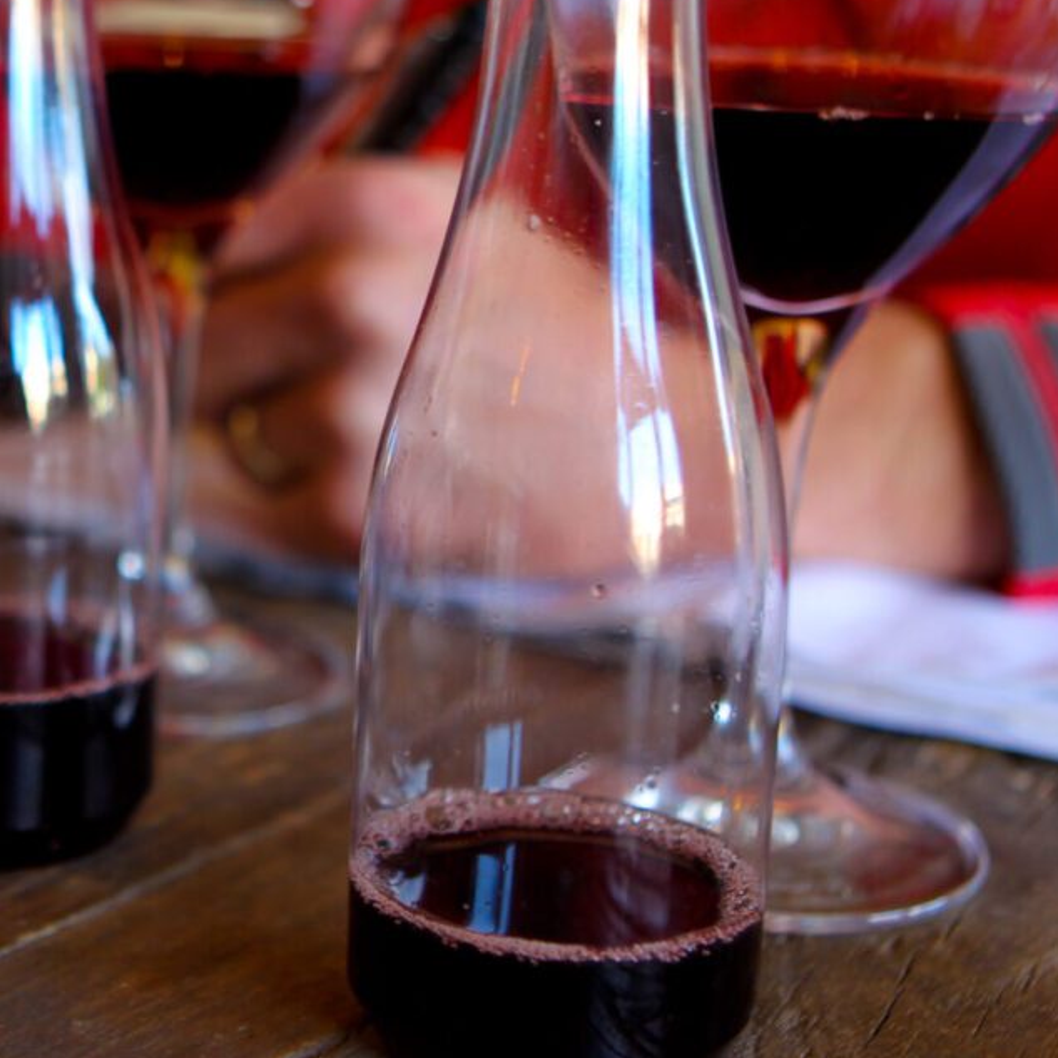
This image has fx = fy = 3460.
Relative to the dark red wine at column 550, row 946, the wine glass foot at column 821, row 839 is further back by 0.101m.
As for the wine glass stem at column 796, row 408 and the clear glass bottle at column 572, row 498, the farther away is the wine glass stem.
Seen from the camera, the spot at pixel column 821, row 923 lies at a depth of 0.535m.
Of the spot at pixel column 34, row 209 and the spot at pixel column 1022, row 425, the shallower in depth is the spot at pixel column 34, row 209.
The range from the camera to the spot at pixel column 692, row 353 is 0.492m.
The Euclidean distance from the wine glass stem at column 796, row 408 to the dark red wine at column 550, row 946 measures 0.150m.
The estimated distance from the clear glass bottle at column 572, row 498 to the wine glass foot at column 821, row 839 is 0.109m.
